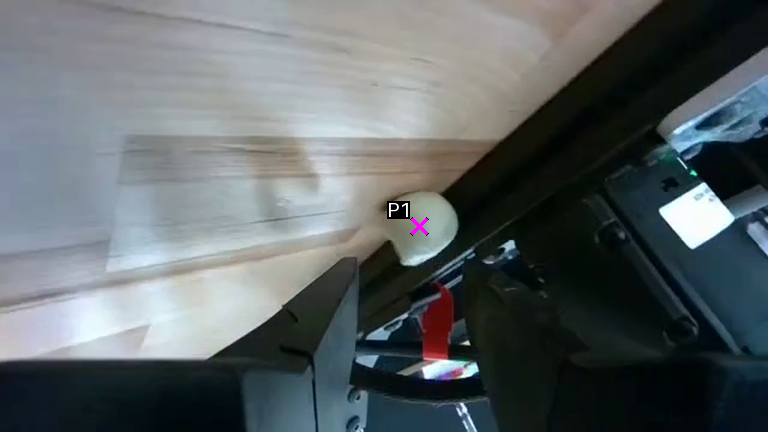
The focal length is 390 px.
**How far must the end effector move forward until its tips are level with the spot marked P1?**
14 millimeters

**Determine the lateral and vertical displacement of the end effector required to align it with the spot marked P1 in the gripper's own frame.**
1 millimeter to the right; 10 millimeters up

